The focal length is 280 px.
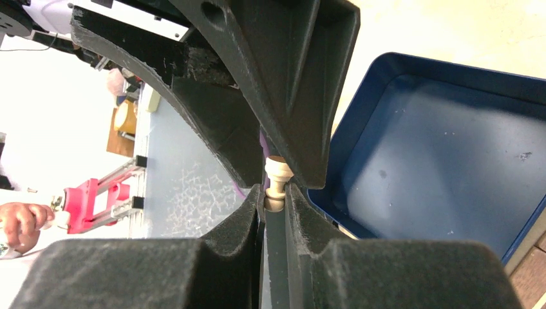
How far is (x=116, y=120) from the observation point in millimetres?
2602

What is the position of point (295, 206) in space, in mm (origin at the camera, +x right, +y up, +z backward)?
(6, -18, -106)

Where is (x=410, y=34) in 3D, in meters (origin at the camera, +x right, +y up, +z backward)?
(0.162, 0.153, -0.340)

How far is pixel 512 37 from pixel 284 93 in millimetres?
291

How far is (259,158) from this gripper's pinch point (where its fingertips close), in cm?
2.1

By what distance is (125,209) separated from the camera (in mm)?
687

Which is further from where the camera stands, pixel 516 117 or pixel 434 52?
pixel 434 52

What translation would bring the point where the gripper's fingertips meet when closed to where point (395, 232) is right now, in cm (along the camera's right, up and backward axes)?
(12.5, -6.3, -14.4)

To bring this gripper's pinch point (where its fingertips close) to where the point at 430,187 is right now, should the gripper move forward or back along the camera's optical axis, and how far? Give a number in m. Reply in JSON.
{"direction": "forward", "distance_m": 0.137}

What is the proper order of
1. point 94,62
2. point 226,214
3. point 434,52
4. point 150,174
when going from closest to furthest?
point 434,52
point 226,214
point 150,174
point 94,62

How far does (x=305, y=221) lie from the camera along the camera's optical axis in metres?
0.091

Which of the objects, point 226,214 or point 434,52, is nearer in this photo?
point 434,52

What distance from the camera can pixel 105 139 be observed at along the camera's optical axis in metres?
2.589

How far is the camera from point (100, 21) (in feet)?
0.404

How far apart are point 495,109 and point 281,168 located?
0.815 ft

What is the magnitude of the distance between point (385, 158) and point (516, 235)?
136mm

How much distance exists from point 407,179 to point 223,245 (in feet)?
0.923

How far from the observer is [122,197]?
29.92 inches

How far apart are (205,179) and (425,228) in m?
0.388

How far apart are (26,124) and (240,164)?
2.844 metres

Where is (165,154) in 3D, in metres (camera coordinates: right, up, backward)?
(-0.269, 0.010, -0.667)

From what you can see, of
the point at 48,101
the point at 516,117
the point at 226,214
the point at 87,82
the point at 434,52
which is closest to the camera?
the point at 516,117

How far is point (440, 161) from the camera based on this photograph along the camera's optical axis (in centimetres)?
28.6

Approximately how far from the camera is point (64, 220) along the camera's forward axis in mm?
814

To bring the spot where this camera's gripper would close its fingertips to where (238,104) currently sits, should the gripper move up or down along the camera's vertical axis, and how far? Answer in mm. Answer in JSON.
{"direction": "up", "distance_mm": 46}

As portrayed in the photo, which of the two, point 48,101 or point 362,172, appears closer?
point 362,172

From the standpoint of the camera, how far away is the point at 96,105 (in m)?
2.594
